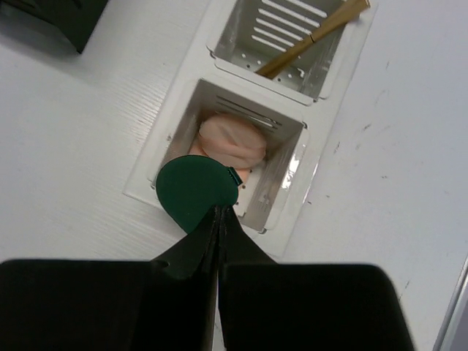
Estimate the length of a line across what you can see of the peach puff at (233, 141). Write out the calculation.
Real size ≈ 6.0 cm
Endpoints: (201, 124), (263, 158)
Size in pixels = √((263 - 201)² + (158 - 124)²) = 71 px
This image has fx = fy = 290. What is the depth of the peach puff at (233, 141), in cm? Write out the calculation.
Distance = focal length × real size / size in pixels = 290 × 6.0 / 71 = 24.5 cm
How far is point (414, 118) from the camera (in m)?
0.33
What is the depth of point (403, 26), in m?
0.34
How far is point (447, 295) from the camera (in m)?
0.32
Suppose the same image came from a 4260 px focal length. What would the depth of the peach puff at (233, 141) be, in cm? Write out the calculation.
Distance = focal length × real size / size in pixels = 4260 × 6.0 / 71 = 360.0 cm
